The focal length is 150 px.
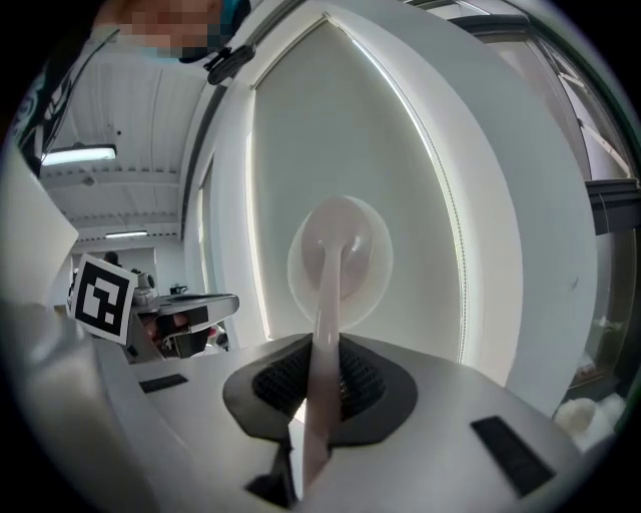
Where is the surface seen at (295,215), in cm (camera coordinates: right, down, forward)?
(-10.0, -15.4, 54.9)

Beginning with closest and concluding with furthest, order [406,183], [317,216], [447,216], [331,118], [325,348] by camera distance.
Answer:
[325,348] < [317,216] < [447,216] < [406,183] < [331,118]

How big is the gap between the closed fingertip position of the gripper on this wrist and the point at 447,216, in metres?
0.336

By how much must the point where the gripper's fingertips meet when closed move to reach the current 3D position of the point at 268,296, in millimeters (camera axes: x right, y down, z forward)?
(-264, 142, 618)

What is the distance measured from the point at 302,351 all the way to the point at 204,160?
241.6cm

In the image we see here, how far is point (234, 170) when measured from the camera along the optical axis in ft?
2.379

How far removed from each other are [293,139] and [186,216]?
3.578 meters

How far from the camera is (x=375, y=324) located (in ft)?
1.244

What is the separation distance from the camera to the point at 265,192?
0.678 metres

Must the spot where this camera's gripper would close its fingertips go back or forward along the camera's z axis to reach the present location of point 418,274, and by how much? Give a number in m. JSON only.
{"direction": "forward", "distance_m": 0.200}

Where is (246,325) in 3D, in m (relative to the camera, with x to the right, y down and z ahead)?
(-0.388, 0.347, 0.690)

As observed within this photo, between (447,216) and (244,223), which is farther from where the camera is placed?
(244,223)

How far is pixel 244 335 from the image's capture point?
0.672 meters

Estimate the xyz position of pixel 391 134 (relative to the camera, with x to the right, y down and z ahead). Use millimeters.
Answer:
(176, -316, 308)

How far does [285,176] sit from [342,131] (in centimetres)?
28.6

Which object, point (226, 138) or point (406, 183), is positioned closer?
point (406, 183)

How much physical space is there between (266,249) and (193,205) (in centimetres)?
246.6

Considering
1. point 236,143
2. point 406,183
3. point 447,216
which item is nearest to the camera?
point 447,216

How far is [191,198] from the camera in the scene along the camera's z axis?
2.078m

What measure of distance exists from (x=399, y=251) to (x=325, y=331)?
0.983 ft

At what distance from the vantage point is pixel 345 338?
9.5 centimetres

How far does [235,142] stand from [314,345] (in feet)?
3.705

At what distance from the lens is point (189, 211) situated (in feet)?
7.307

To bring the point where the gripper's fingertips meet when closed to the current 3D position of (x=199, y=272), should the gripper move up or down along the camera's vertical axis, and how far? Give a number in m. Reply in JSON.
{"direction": "down", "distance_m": 0.181}

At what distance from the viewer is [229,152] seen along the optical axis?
0.700 meters

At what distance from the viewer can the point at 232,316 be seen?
646 millimetres

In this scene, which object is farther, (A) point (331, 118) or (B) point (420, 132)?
(A) point (331, 118)
